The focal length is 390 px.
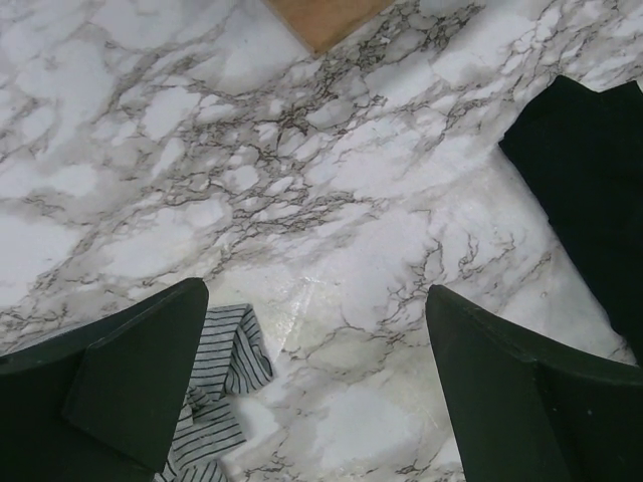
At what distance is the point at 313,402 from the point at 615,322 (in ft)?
0.728

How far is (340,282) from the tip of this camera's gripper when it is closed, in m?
0.161

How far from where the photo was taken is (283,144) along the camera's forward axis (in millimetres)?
335

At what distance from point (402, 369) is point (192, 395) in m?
0.151

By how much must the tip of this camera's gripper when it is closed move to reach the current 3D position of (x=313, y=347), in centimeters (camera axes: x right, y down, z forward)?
(-0.1, 6.0, 15.3)

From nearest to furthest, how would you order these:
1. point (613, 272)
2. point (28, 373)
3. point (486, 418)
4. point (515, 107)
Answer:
1. point (28, 373)
2. point (486, 418)
3. point (613, 272)
4. point (515, 107)

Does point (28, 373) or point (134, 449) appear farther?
point (134, 449)

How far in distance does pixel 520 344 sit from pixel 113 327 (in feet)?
0.310

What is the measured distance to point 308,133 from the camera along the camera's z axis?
335 mm

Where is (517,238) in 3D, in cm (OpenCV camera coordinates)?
(15.0, -0.6, 30.3)

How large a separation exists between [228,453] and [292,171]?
22.0 cm

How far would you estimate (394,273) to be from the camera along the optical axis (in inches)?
12.08

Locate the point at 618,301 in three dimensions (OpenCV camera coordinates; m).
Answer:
(0.203, 0.039, 0.268)

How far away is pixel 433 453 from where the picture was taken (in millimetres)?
281

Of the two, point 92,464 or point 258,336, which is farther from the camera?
point 258,336

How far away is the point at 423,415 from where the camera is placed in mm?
286

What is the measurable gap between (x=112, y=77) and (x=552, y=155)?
385 millimetres

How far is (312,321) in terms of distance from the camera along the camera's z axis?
0.306 meters

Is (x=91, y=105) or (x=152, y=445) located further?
(x=91, y=105)

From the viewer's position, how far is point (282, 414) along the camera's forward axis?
0.295 meters

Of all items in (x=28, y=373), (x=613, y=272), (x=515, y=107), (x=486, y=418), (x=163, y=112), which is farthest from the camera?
(x=163, y=112)

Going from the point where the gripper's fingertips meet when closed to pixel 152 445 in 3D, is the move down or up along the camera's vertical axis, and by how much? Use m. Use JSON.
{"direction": "down", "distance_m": 0.035}

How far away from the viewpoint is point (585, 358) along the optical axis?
0.079 metres

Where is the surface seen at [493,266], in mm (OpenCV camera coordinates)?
(130, 16, 301)

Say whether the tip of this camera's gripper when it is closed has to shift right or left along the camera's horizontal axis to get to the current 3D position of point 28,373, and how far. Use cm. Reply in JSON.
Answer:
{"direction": "left", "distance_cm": 4.1}

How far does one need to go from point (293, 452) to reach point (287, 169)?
22.1 centimetres

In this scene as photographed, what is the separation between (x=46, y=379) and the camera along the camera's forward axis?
0.066 meters
